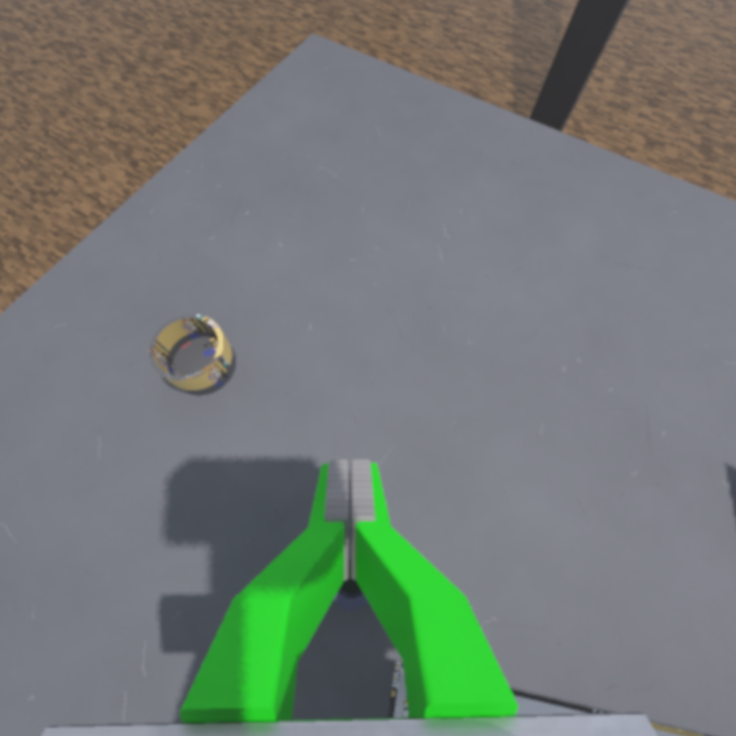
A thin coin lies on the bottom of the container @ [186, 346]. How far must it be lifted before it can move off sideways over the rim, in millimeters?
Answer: roughly 17 mm
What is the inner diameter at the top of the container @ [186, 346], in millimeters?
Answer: roughly 28 mm
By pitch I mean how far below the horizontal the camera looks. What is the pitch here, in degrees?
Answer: roughly 67 deg
